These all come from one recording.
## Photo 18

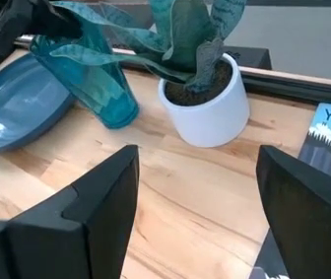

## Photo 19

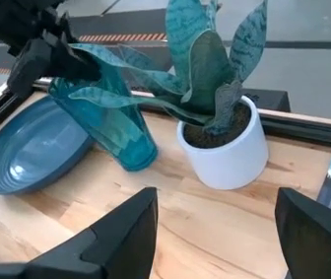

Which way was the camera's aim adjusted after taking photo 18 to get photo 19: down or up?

Up.

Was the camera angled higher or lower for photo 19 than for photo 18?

Higher.

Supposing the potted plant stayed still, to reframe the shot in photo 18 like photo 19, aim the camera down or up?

Up.

